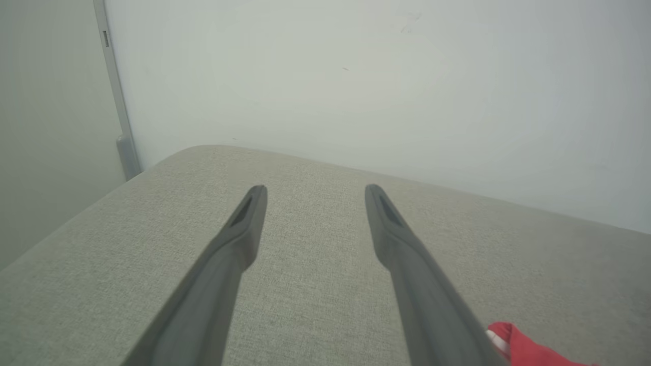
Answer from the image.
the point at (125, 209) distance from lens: 32 centimetres
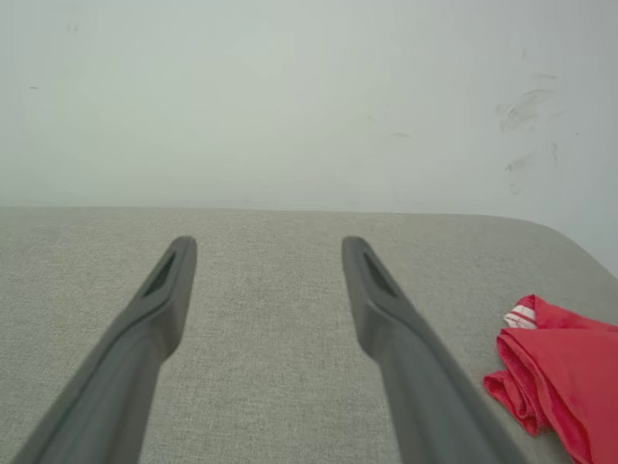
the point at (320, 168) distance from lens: 68 centimetres
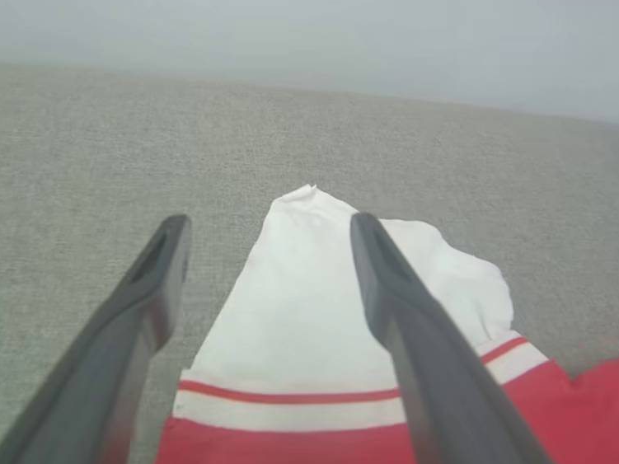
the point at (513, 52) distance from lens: 51 centimetres
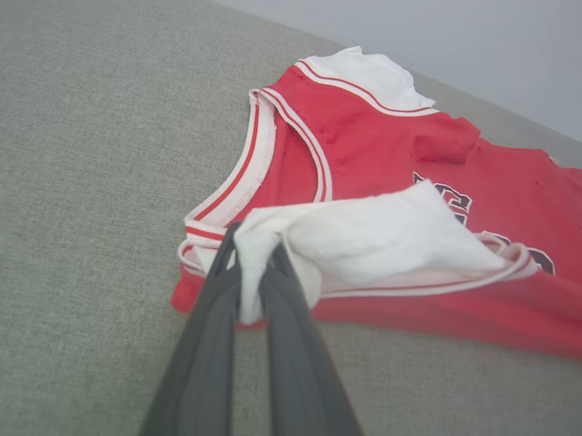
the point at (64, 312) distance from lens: 15 centimetres
